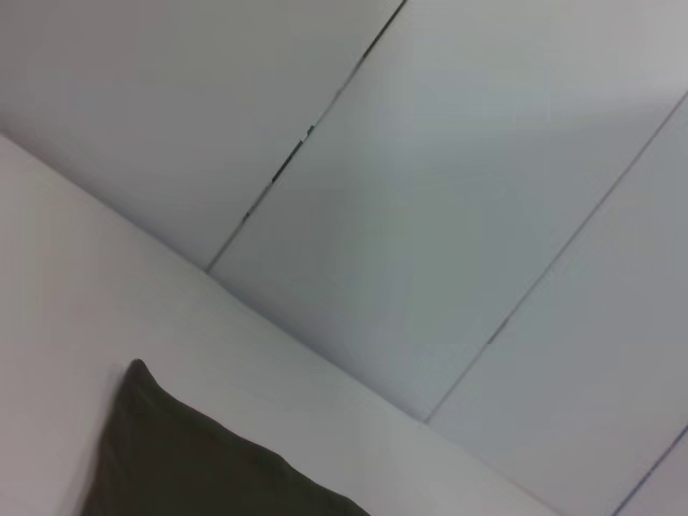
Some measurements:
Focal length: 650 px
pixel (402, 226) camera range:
89.8 centimetres.
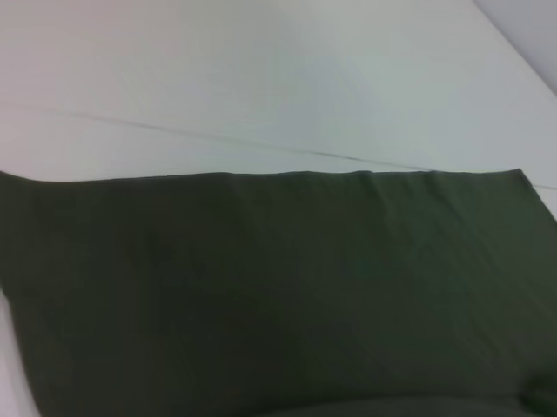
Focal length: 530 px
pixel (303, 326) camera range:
28.3 centimetres.
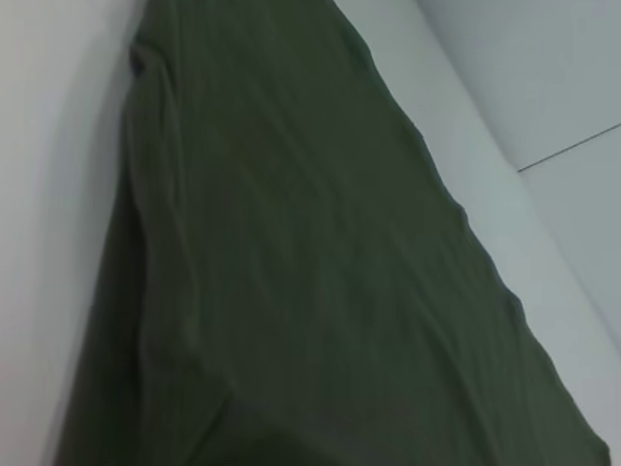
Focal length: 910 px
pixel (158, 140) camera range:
28.0 centimetres.
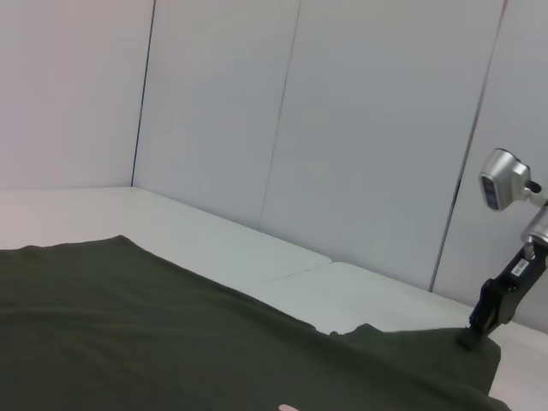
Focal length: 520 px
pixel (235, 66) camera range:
109.1 centimetres.
